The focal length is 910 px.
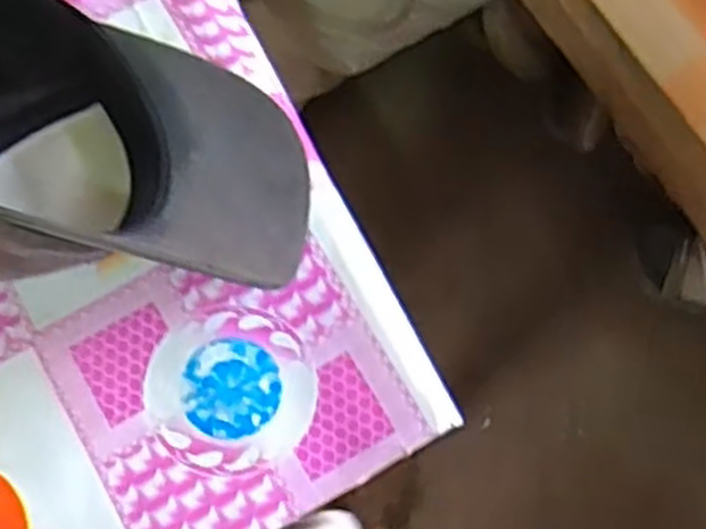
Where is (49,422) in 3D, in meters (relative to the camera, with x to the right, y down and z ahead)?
(-0.152, 0.080, 0.459)

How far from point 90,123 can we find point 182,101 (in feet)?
0.178

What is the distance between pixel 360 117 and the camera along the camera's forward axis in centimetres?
124.2

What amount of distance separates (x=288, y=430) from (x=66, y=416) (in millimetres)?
112

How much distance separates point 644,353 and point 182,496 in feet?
3.018

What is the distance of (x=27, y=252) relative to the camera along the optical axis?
14.98 inches

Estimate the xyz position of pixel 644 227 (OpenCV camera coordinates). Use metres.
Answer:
(0.402, -0.050, 1.241)

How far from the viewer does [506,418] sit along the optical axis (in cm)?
121.6

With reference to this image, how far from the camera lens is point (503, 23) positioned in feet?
4.210

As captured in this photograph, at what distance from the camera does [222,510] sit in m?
0.441

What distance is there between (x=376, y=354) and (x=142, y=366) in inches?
4.72

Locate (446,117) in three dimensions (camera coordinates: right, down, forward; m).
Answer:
(0.133, -0.209, 1.291)

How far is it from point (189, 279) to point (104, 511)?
12.3 centimetres

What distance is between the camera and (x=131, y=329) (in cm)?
47.1

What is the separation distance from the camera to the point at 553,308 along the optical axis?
124.6cm

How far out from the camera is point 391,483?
119.7 cm

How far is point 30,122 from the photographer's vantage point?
50.0cm
